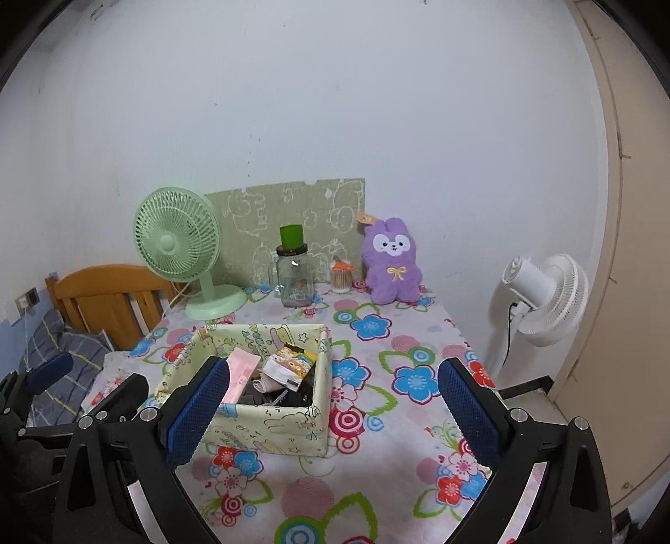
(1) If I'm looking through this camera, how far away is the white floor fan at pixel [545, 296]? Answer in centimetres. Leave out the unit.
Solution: 54.1
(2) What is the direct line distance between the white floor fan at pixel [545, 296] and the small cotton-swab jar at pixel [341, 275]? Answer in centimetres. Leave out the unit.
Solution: 58.0
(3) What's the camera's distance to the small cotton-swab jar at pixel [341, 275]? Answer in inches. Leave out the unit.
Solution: 25.0
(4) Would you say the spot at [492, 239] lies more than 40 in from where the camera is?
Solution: No.
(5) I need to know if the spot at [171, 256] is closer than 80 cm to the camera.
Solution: Yes.
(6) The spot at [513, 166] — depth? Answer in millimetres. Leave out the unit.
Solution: 585
